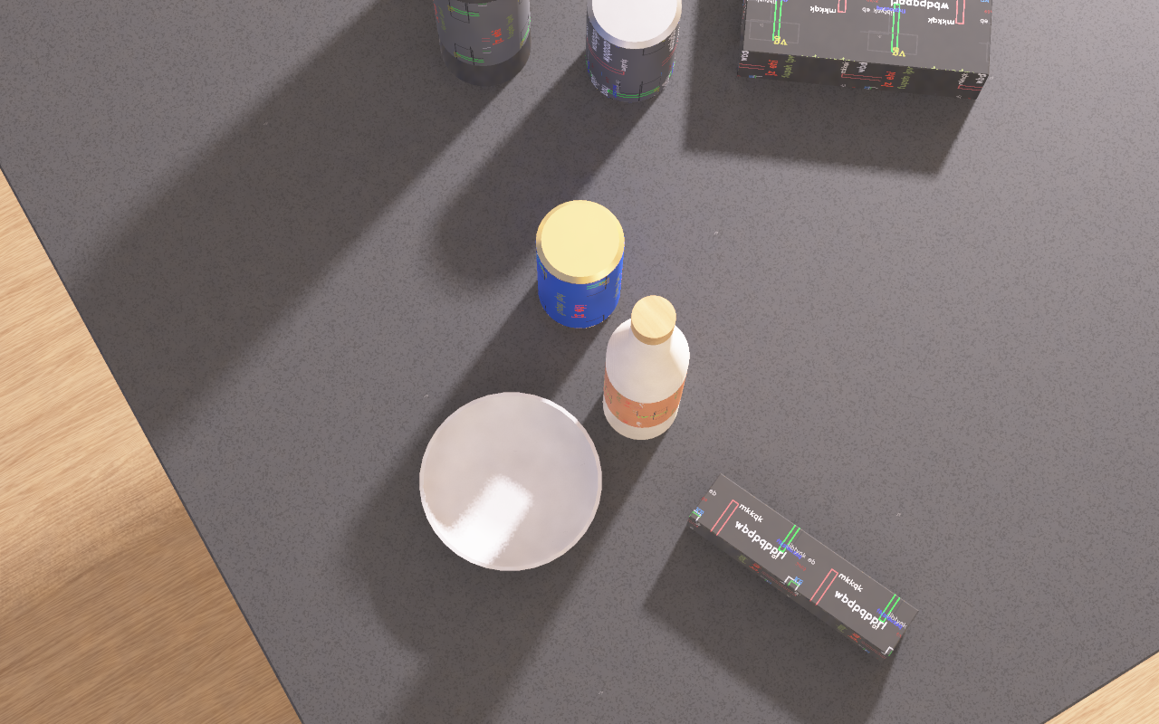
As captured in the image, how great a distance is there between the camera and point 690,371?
1477 mm

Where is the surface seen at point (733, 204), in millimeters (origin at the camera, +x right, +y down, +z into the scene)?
(126, -129, 1516)

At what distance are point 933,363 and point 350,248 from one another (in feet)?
1.566

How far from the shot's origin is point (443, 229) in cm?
150.9

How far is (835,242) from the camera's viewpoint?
4.946 ft

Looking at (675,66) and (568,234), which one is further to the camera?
(675,66)

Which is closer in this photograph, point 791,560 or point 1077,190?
point 791,560

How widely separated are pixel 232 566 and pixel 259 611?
0.136 feet

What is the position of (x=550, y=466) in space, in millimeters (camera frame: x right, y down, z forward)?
(-23, 82, 1451)

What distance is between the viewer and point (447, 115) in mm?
1536

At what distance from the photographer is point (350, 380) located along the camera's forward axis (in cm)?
147.3

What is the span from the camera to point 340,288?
4.903ft

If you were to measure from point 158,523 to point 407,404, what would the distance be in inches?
39.50

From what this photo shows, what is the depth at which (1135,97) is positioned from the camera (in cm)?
154.4

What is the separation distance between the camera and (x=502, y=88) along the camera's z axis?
1543mm

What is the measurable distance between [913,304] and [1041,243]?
4.69 inches
